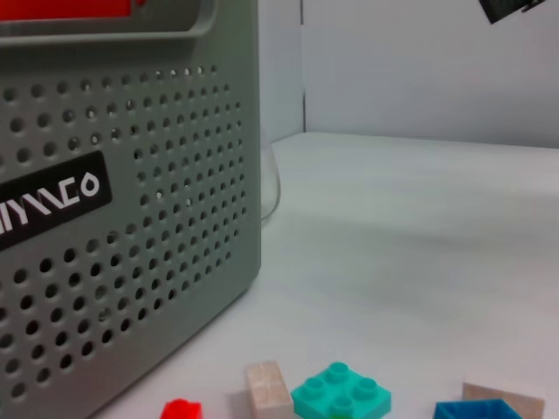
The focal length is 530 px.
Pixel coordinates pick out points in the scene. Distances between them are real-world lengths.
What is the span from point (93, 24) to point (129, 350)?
0.880 ft

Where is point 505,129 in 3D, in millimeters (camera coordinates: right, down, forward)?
(313, -113, 726)

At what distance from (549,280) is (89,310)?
0.921ft

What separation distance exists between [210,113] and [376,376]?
0.498ft

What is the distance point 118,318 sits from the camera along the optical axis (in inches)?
8.97

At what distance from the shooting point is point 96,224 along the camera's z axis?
211mm

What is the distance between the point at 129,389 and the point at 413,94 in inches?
25.02

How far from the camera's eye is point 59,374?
0.677 ft

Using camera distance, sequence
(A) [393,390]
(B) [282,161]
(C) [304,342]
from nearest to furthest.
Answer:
(A) [393,390] < (C) [304,342] < (B) [282,161]

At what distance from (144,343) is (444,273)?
206 millimetres

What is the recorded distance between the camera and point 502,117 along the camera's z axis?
0.724 meters

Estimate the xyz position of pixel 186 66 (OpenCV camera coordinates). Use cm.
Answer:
(-4.0, -6.7, 24.5)

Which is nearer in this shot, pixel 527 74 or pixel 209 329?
pixel 209 329

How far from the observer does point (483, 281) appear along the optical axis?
345 mm

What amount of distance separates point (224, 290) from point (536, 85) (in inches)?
22.61

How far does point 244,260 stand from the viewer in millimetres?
318

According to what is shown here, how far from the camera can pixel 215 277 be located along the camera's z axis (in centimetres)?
29.0

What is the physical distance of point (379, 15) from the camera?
2.484 feet

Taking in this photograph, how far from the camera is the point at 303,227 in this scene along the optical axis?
0.448 meters

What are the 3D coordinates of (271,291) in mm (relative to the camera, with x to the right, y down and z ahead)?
(-2, 50, 342)

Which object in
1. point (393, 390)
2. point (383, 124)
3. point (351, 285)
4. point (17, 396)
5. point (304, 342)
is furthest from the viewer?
point (383, 124)

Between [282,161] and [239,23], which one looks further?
[282,161]

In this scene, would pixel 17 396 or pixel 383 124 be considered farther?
pixel 383 124
